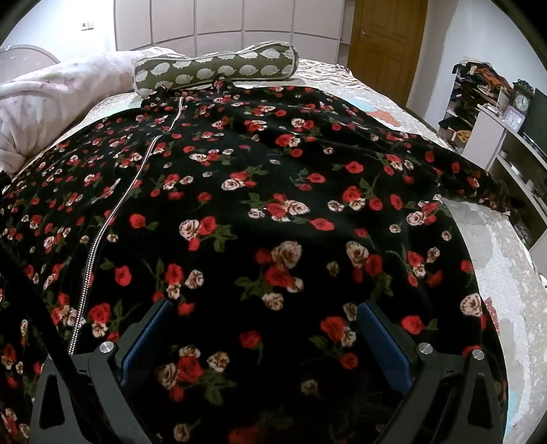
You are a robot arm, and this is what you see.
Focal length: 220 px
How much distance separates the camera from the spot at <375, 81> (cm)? Around 225.0 cm.
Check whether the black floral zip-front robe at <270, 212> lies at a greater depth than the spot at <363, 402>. Yes.
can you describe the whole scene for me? a black garment printed with red and cream roses is spread out across a bed, with a light-colored zipper running down it. behind it there's a green patterned pillow and some pale bedding, with white cabinets and a wooden door at the back of the room. on the right is a white shelf unit with assorted items on it, and dark gripper fingers with blue sides show at the bottom.
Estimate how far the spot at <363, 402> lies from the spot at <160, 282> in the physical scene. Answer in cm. Around 12.4 cm.
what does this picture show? a black rose-print garment with a zipper laid out on a bed in a bedroom, with a gripper's fingers in the foreground.
